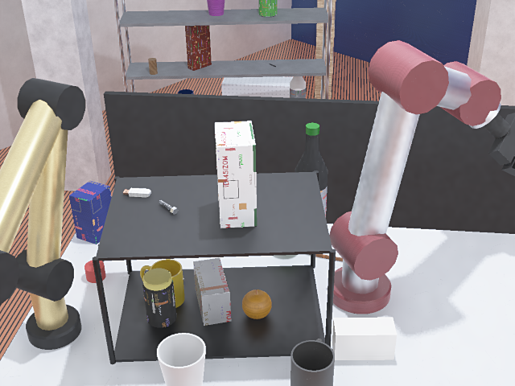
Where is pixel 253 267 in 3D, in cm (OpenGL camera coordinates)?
(-0.8, -17.0, -160.3)

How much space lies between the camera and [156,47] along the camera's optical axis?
4.29 meters

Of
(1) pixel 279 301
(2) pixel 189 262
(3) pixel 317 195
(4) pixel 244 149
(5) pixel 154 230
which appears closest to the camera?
(4) pixel 244 149

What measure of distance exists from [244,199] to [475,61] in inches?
122.06

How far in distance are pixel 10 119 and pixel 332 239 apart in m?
2.76

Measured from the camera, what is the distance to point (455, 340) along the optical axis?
55.23 inches

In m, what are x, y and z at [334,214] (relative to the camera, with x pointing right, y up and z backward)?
(0.224, -0.062, -2.047)

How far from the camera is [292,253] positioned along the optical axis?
1241 mm

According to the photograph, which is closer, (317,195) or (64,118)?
(64,118)

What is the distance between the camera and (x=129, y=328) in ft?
4.71

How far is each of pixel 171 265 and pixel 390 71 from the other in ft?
2.02

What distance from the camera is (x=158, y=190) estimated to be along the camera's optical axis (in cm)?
142.1

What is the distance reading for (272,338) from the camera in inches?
55.31

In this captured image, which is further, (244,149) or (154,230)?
(154,230)

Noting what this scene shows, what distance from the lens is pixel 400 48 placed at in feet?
4.17

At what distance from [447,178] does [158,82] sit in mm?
2795

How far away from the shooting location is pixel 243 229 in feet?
4.27
